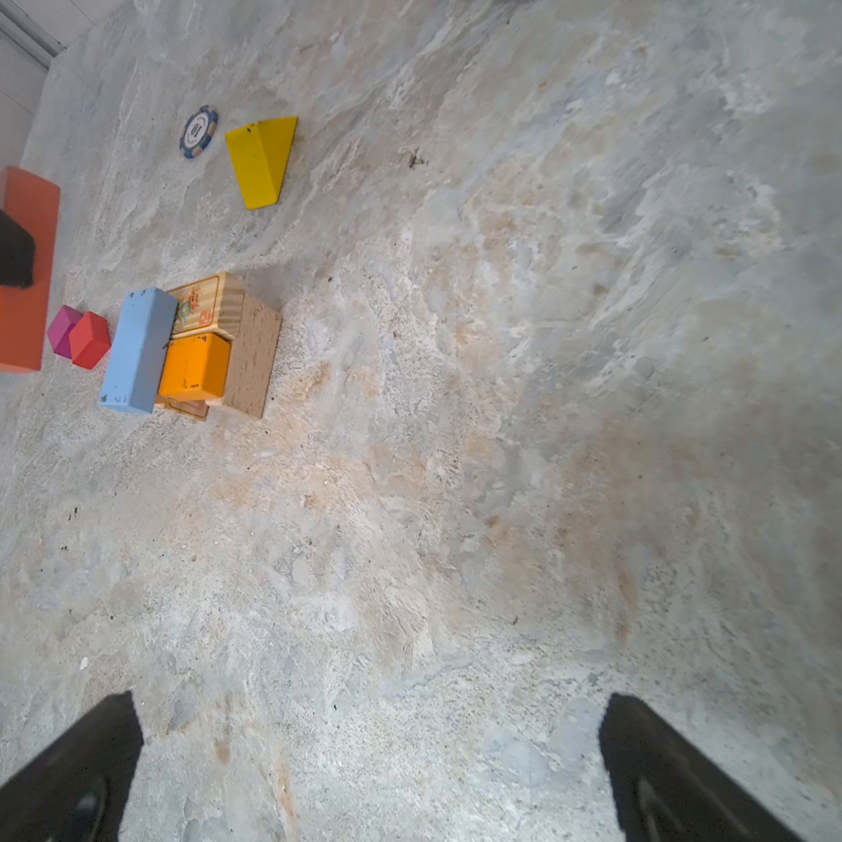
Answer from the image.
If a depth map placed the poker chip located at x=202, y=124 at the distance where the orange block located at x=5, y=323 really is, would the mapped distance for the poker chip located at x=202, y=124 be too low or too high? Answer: too low
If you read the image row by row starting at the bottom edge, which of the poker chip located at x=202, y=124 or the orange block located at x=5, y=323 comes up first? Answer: the orange block
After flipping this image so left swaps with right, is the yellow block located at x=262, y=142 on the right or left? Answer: right
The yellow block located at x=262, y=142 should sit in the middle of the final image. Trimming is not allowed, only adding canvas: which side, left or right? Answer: left
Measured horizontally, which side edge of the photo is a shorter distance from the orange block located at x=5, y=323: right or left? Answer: left
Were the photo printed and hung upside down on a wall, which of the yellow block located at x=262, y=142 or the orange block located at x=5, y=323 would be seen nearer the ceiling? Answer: the orange block
